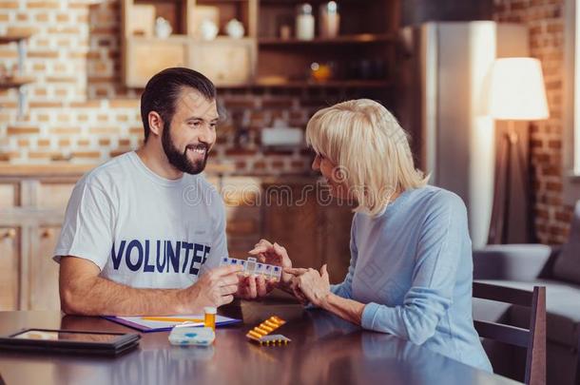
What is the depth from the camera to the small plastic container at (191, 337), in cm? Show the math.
Opposite edges: (168, 336), (215, 336)
True span across the line of sight ≈ 9.4 cm
Span in the image = 215 - 168 = 47 px
Focal length ≈ 920 px
Depth = focal length × true span / span in the image = 920 × 9.4 / 47 = 184.0 cm
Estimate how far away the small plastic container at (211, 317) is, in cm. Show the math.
Opposite edges: (214, 307), (212, 330)
True span across the line of sight ≈ 4.9 cm
Span in the image = √((214 - 212)² + (330 - 307)²) = 23 px
Depth = focal length × true span / span in the image = 920 × 4.9 / 23 = 196.0 cm
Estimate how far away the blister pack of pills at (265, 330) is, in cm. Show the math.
Opposite edges: (250, 340), (288, 337)
True span across the line of sight ≈ 8.0 cm
Span in the image = √((288 - 250)² + (340 - 337)²) = 38 px
Depth = focal length × true span / span in the image = 920 × 8.0 / 38 = 193.7 cm
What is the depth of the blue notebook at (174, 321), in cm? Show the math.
Opposite edges: (114, 322), (241, 321)
True span across the line of sight ≈ 28.5 cm
Span in the image = √((241 - 114)² + (322 - 321)²) = 127 px
Depth = focal length × true span / span in the image = 920 × 28.5 / 127 = 206.5 cm
